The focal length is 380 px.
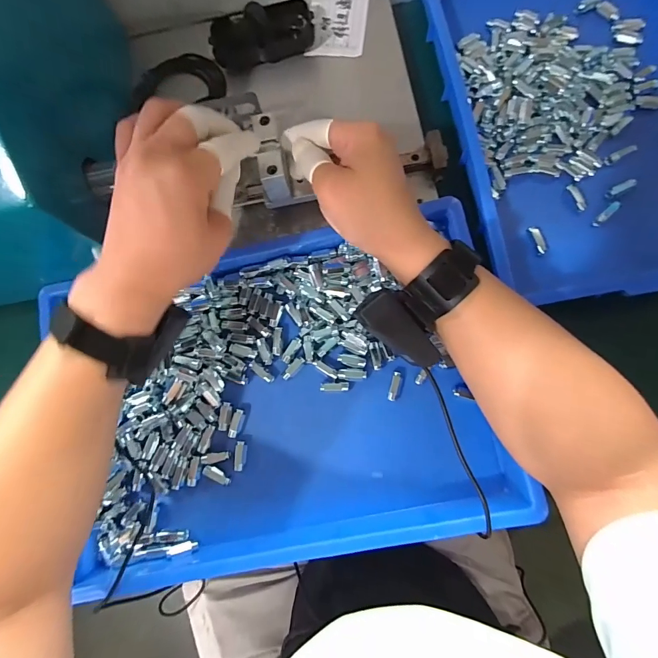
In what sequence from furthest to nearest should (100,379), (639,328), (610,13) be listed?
(639,328) > (610,13) > (100,379)

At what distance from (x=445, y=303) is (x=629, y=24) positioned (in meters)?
0.417

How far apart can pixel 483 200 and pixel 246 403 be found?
0.300 m

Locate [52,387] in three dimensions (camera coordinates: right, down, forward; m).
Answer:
(-0.173, 0.036, 0.237)

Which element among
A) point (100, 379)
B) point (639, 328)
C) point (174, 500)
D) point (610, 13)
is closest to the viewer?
point (100, 379)

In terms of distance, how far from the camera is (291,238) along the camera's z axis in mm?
382

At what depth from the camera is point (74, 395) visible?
0.244 m

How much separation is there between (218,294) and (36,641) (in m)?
0.284

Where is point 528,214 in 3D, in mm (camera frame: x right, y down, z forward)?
(205, -117, 389)

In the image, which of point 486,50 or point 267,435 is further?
point 486,50

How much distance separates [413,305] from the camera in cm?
28.6

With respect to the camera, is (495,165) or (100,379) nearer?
(100,379)

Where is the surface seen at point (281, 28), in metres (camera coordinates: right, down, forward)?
(-0.052, -0.328, 0.414)

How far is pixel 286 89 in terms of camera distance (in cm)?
44.4

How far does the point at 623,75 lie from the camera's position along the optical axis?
0.400 meters

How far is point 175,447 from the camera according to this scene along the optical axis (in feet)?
1.217

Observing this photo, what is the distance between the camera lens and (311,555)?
32.0 centimetres

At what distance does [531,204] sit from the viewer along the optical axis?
0.390 metres

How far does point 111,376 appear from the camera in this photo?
0.255m

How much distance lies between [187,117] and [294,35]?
0.254 meters

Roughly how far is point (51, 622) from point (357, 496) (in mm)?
238

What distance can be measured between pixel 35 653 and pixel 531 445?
1.111ft

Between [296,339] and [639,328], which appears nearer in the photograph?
[296,339]
